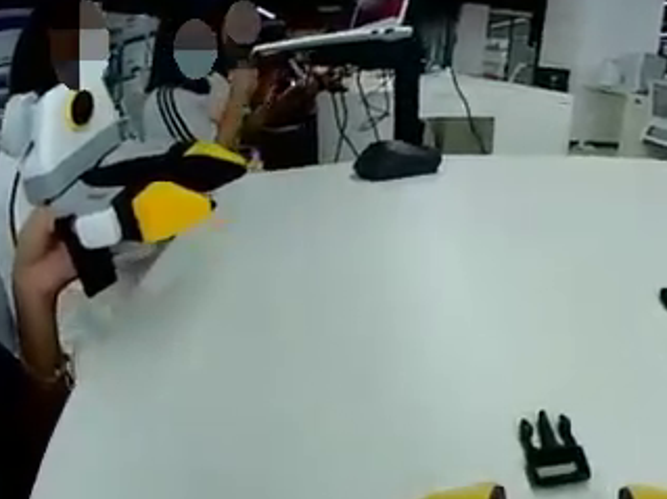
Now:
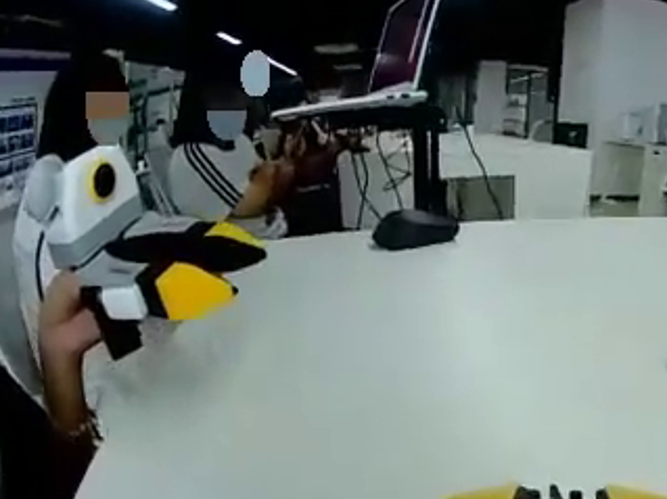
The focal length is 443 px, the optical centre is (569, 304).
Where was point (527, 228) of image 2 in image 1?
[513, 162]
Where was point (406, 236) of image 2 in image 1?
[388, 167]
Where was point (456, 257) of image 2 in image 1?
[440, 189]
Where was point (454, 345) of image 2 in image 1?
[439, 271]
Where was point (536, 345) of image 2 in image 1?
[523, 272]
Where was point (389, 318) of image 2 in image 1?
[372, 245]
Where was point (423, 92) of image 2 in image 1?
[408, 28]
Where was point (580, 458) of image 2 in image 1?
[571, 382]
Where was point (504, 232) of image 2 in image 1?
[489, 166]
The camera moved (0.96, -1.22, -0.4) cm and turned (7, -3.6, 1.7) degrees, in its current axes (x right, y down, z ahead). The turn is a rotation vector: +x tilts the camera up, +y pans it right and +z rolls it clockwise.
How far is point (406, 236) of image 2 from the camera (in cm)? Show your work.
In image 1: (388, 167)
Lens distortion: too large to triangulate
Estimated depth ≈ 45.5 cm
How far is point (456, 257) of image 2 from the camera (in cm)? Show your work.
In image 1: (440, 189)
Lens distortion: too large to triangulate
Estimated depth ≈ 44.1 cm
